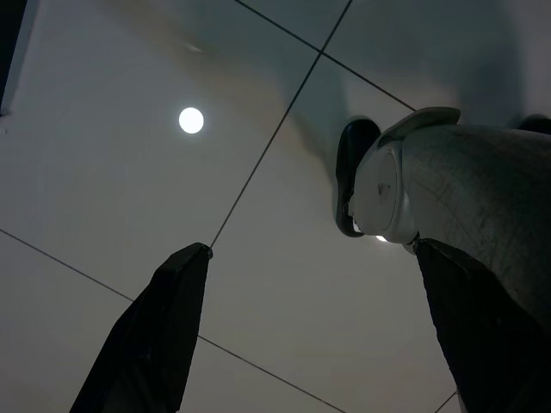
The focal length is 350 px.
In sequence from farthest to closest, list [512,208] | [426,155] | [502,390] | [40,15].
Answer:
[40,15], [426,155], [512,208], [502,390]

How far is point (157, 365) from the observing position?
6.8cm

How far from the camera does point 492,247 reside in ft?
0.357

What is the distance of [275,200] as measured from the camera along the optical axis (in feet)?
1.913

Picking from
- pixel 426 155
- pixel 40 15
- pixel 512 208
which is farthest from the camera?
pixel 40 15

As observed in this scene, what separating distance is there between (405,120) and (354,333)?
0.511 meters

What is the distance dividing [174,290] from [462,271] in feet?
0.224

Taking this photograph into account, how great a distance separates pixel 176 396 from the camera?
0.079 m

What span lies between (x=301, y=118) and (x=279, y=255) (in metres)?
0.238

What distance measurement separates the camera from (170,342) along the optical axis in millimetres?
75

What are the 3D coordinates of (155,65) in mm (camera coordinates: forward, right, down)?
(524, -186, -213)

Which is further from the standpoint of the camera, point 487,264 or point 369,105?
point 369,105

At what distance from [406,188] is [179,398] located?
6.47 inches

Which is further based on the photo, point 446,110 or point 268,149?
point 268,149

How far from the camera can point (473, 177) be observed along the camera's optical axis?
13.5cm

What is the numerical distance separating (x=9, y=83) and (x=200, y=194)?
1.094ft

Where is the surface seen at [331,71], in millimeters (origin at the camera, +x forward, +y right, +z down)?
(511, 78, -198)

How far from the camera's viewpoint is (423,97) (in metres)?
0.511

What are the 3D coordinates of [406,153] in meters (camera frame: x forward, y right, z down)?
(0.207, 0.076, -0.032)

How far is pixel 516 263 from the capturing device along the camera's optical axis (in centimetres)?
9.4

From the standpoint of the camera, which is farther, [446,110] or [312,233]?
[312,233]

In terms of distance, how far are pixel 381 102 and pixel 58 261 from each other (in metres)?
0.636

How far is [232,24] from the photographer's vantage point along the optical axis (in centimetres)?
49.9
